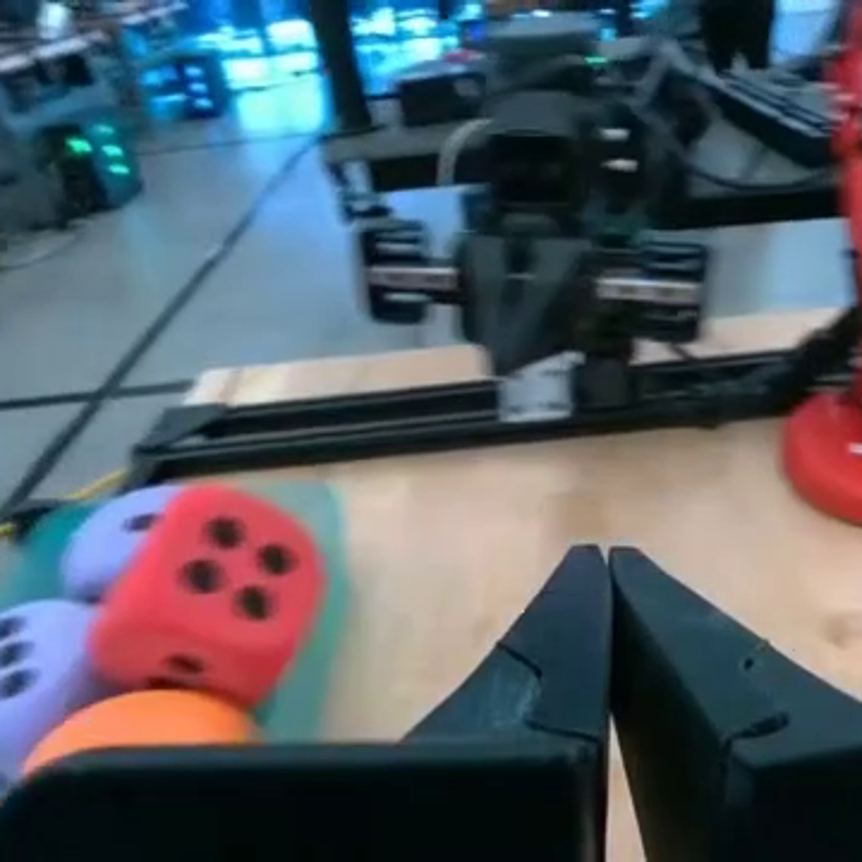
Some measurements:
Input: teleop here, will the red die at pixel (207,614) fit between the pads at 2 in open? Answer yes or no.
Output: No
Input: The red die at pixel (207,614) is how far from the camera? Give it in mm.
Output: 328
